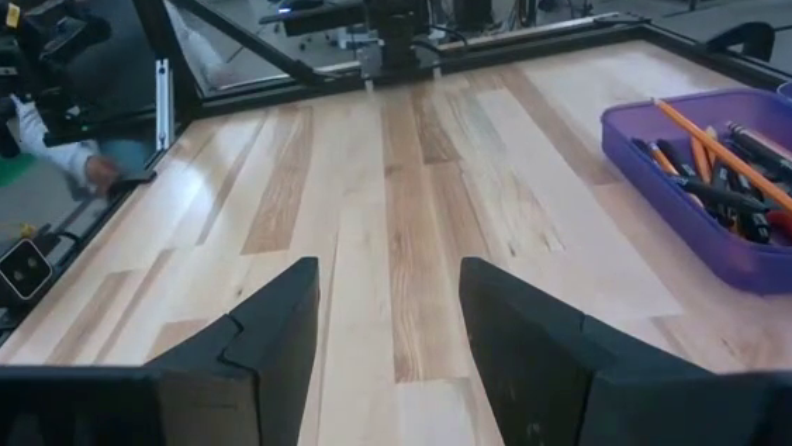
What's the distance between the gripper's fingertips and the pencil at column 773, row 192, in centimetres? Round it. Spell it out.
Thirty-four centimetres.

